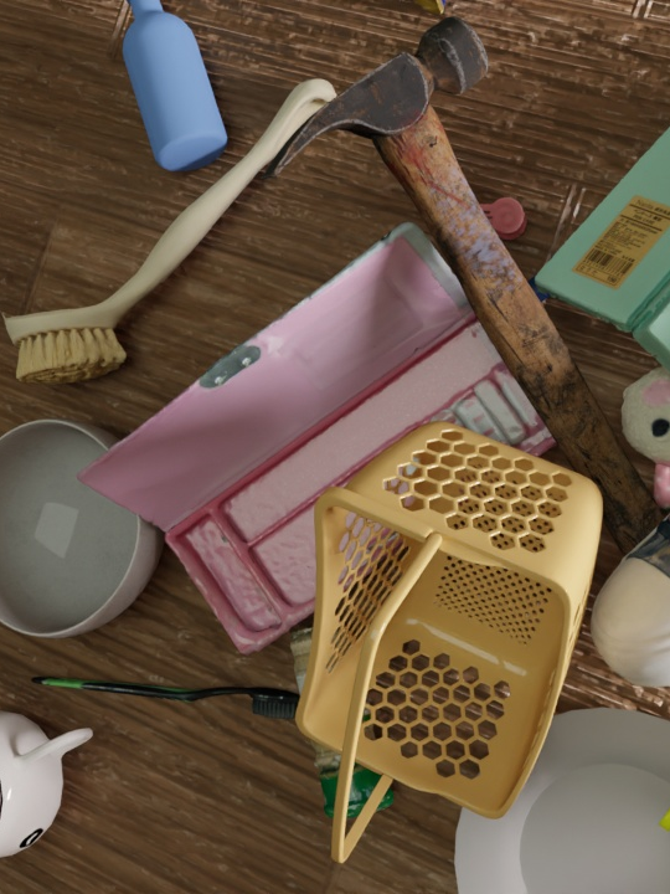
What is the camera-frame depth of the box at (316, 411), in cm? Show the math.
Edge pixels: (171, 550), (479, 323)
Physical span across the view ≈ 21.8 cm
Span in pixels = √((479 - 171)² + (550 - 323)²) = 383 px
Focal length ≈ 1140 px
Distance = focal length · physical span / span in pixels = 1140 · 21.8 / 383 = 64.9 cm
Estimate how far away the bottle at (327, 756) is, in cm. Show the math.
Edge pixels: (310, 623), (352, 818)
Physical span across the view ≈ 11.6 cm
Span in pixels = √((352 - 310)² + (818 - 623)²) = 199 px
Distance = focal length · physical span / span in pixels = 1140 · 11.6 / 199 = 66.5 cm
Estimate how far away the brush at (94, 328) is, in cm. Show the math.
Edge pixels: (17, 347), (335, 94)
Physical span across the view ≈ 25.7 cm
Span in pixels = √((335 - 17)² + (347 - 94)²) = 406 px
Distance = focal length · physical span / span in pixels = 1140 · 25.7 / 406 = 72.2 cm
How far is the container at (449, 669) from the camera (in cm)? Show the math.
Edge pixels: (386, 449), (344, 862)
Physical span across the view ≈ 20.4 cm
Span in pixels = √((386 - 344)² + (862 - 449)²) = 415 px
Distance = focal length · physical span / span in pixels = 1140 · 20.4 / 415 = 56.0 cm
